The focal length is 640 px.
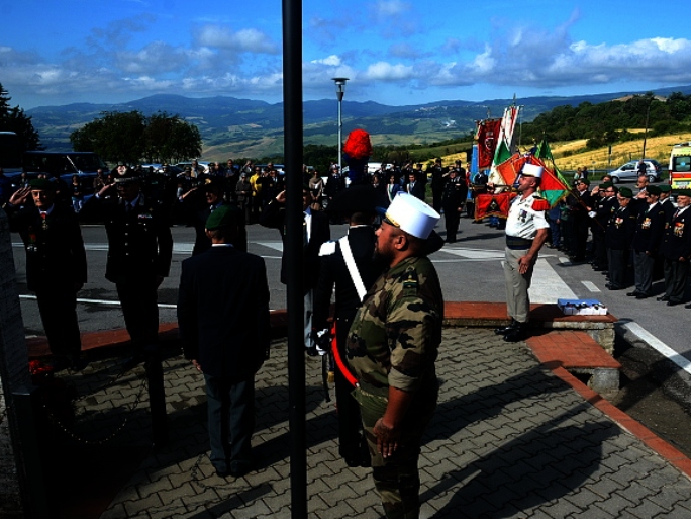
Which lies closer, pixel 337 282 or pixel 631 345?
pixel 337 282

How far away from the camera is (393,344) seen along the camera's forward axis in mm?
3077

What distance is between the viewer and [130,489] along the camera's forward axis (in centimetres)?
432

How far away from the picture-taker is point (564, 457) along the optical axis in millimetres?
4786

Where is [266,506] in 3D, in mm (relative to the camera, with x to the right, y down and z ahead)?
(-506, 1575, 4094)

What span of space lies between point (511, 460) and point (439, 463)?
1.79 ft

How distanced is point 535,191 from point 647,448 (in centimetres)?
330

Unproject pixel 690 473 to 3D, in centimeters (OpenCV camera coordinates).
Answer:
(242, 150, 445)

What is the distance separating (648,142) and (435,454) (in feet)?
203

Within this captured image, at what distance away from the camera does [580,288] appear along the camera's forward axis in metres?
11.4

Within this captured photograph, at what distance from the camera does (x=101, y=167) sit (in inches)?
1159

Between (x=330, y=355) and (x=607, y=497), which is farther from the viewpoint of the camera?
(x=330, y=355)

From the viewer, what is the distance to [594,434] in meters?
5.16

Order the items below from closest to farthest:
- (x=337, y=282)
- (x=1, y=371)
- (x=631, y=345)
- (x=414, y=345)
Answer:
(x=414, y=345) < (x=1, y=371) < (x=337, y=282) < (x=631, y=345)

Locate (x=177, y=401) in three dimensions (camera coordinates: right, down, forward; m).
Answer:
(-1.50, 1.27, 5.74)

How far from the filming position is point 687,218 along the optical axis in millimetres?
10087

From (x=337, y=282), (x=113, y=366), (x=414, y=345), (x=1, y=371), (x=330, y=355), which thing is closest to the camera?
(x=414, y=345)

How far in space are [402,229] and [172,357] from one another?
4320 mm

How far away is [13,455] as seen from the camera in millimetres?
3926

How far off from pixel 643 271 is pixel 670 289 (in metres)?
0.54

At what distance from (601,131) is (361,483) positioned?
71115 millimetres

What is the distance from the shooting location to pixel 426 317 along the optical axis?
3.03 metres

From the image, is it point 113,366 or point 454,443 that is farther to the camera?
point 113,366
